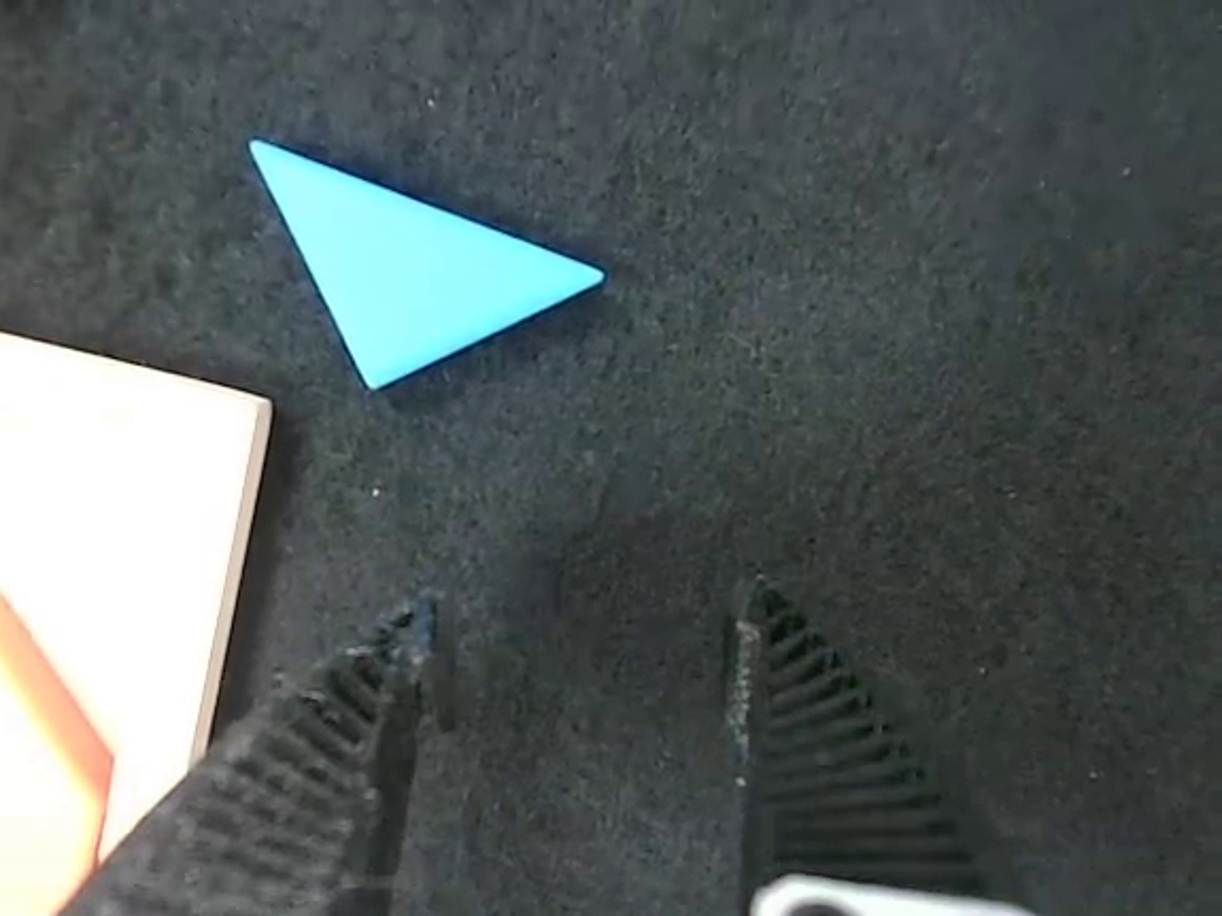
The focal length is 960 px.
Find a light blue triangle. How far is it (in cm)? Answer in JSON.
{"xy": [419, 264], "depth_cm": 12.4}
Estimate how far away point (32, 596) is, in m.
0.135
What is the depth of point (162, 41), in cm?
12.8
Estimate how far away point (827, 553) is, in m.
0.141
